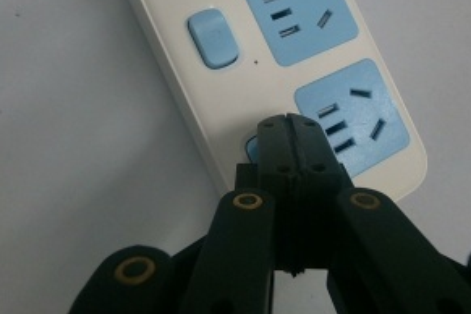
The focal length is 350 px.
the small blue switch at 207,28 length estimate (mm)	19
the small blue switch at 207,28 measured width (mm)	12
